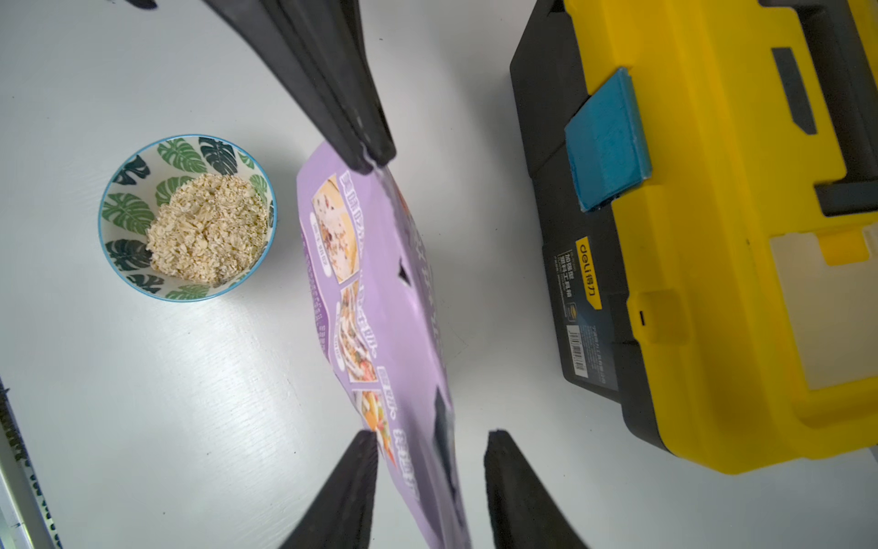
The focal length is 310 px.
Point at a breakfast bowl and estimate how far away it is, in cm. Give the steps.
Position in the image: (127, 214)
Endpoints: (187, 135), (187, 301)
Span in pixels = 301 - 135 = 166 px
Physical span: about 12.2 cm
Distance = focal length * physical span / span in pixels = 310 * 12.2 / 166 = 22.8 cm
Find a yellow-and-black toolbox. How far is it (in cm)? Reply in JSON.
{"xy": [736, 238], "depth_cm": 14.6}
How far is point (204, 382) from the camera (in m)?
0.27
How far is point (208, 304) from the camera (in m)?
0.28
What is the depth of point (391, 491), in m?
0.28
